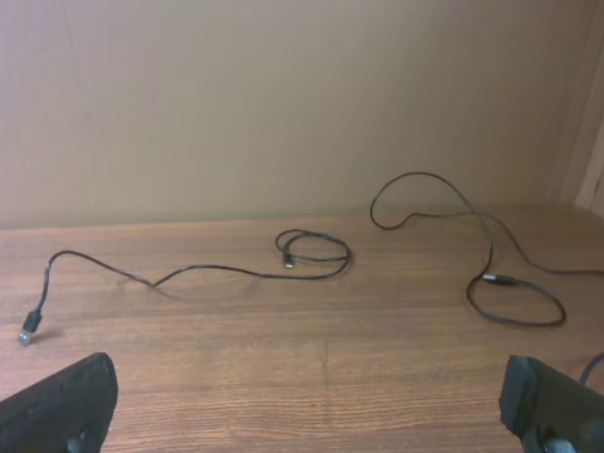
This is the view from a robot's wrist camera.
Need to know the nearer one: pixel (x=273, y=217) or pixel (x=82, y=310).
Pixel (x=82, y=310)
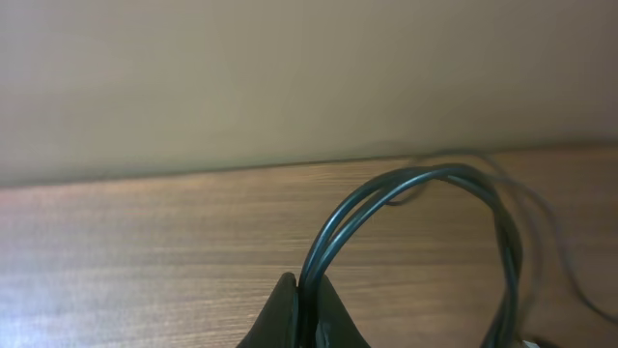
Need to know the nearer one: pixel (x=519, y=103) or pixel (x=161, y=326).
Pixel (x=161, y=326)
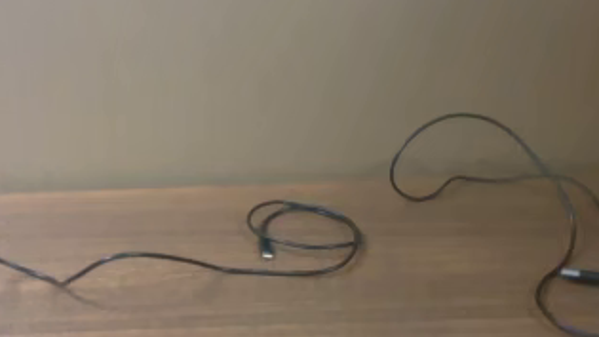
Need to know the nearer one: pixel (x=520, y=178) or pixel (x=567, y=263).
Pixel (x=567, y=263)
